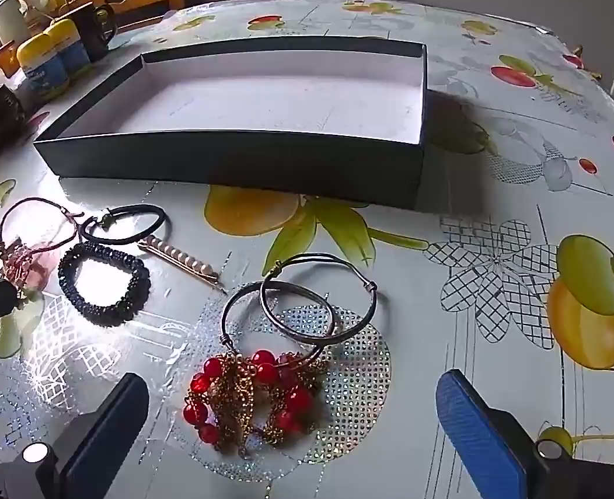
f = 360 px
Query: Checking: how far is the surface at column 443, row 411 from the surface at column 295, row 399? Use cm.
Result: About 5.3 cm
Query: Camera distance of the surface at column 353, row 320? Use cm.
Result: About 15.0 cm
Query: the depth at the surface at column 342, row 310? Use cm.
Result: About 15.4 cm
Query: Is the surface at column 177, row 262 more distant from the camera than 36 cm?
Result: Nope
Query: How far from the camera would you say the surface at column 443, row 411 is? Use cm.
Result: About 10.1 cm
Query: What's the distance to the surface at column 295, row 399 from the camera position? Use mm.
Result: About 121 mm
